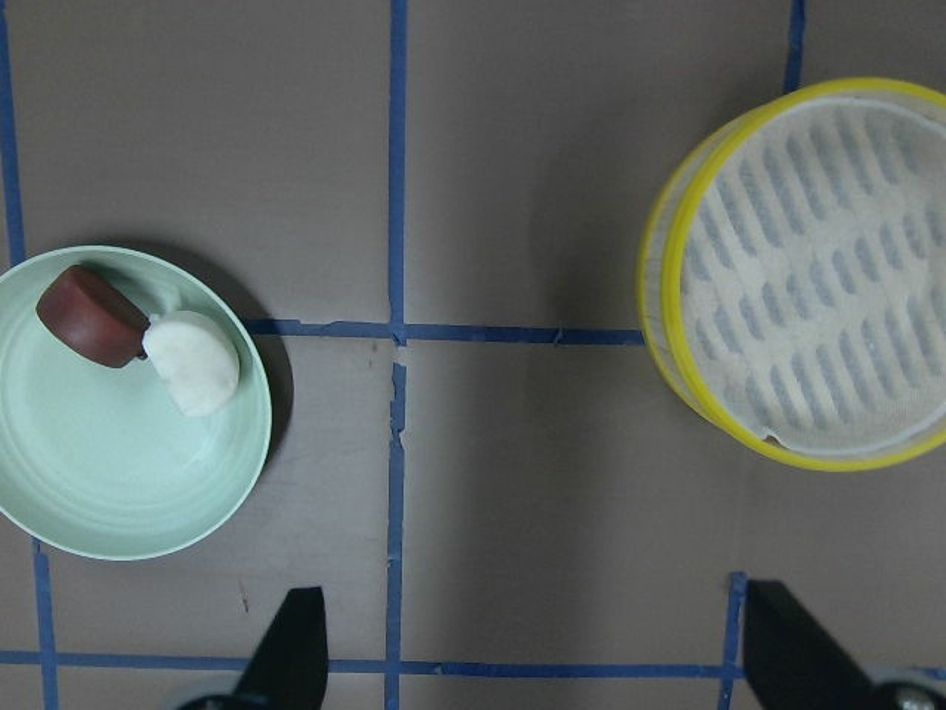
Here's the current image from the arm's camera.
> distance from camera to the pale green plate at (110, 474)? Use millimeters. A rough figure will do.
459
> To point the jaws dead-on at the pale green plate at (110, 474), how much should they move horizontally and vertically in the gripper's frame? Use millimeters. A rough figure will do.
left: 261, then down: 54
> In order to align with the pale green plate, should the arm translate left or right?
left
